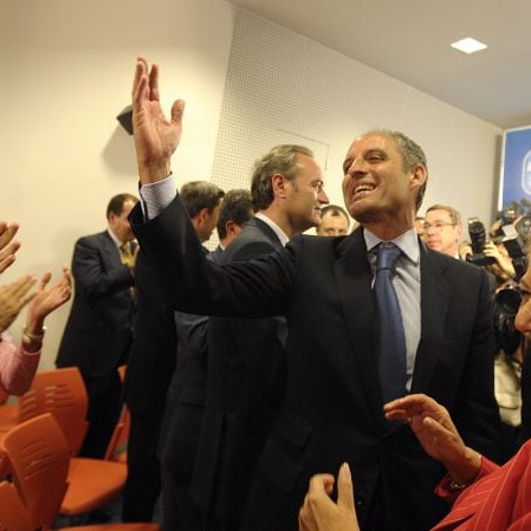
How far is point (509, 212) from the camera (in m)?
3.39
